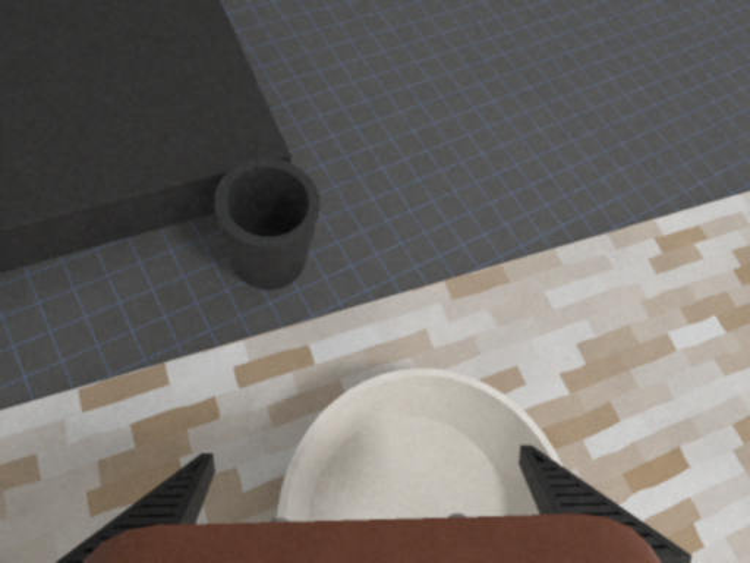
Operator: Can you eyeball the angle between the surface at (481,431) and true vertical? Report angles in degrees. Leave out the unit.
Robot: 24
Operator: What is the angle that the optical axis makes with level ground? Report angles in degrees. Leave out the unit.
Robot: 64
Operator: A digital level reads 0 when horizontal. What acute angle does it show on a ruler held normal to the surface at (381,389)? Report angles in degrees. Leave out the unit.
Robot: 10
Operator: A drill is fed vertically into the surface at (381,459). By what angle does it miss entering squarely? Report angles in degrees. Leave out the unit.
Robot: 0
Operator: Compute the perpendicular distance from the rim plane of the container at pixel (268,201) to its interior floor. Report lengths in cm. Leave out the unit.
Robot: 4.7
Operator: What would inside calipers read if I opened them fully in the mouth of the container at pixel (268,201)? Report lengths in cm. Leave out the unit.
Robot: 3.2
